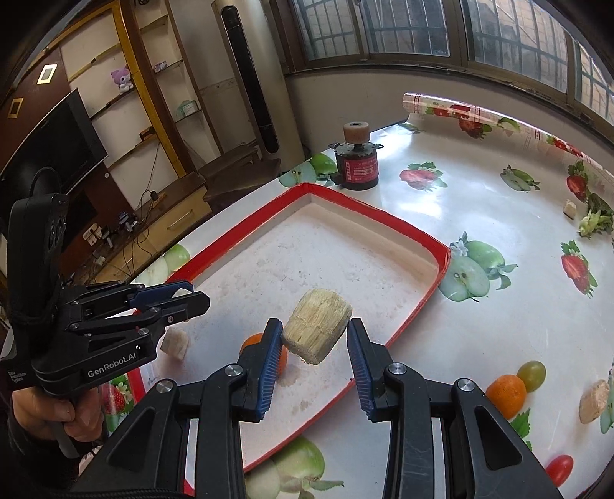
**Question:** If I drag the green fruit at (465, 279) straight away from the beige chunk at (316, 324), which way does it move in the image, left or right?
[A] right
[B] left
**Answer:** A

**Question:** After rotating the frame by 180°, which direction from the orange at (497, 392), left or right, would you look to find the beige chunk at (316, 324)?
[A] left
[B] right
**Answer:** B

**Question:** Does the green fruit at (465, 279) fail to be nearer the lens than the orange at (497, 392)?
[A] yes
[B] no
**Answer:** A

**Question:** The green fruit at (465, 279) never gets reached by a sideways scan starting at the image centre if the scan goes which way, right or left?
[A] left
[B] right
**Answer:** A

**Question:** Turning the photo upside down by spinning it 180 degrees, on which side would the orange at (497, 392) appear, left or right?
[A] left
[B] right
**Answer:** A

